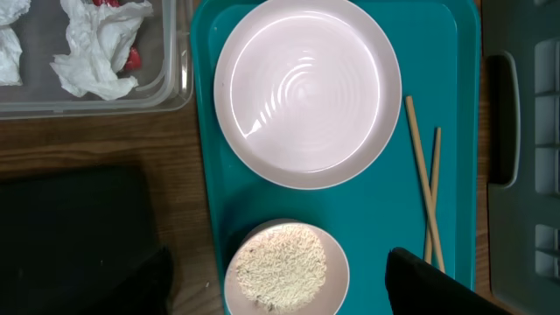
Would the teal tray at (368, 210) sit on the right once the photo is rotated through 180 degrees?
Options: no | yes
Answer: no
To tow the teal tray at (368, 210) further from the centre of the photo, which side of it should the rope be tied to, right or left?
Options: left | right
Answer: right
